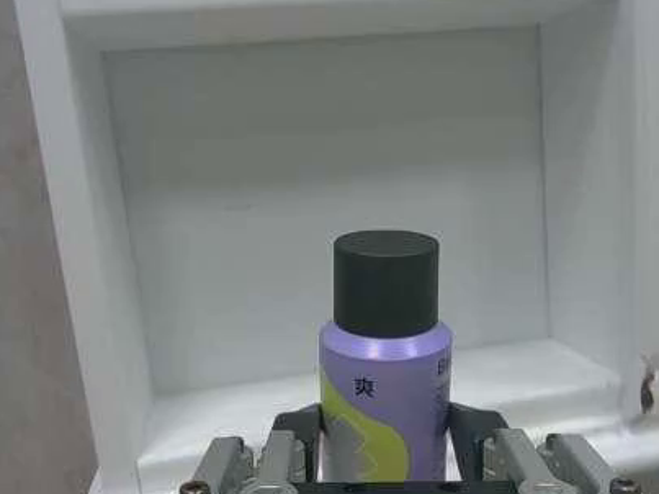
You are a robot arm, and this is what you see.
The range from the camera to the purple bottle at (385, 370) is 19.4 cm.
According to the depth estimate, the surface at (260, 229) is 40.0 cm from the camera.
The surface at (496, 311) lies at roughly 43.0 cm from the camera.
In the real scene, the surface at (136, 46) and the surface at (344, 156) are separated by 13.3 cm, point to point.
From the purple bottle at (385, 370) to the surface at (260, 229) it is 22.0 cm.
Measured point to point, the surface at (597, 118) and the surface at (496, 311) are 14.5 cm apart.
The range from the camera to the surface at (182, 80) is 37.9 cm.
